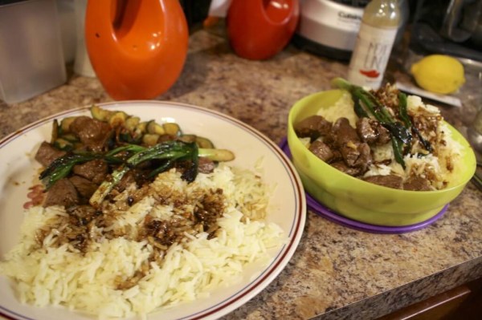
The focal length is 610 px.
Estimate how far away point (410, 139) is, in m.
0.576
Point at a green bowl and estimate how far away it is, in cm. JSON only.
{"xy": [363, 191], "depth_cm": 52.0}
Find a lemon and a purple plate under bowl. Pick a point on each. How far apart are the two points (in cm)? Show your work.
Lemon: at (439, 74), depth ~ 75.6 cm
Purple plate under bowl: at (355, 223), depth ~ 55.9 cm
Offset in the image plane ~ 21.5 cm
Depth offset = 75.6 - 55.9 = 19.7 cm
Straight-line distance = sqrt(offset in the image plane**2 + depth offset**2) = sqrt(21.5**2 + 19.7**2) = 29.2 cm
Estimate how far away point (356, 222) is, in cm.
56.0
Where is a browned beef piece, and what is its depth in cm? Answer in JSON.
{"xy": [350, 144], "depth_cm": 56.1}
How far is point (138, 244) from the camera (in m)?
0.499
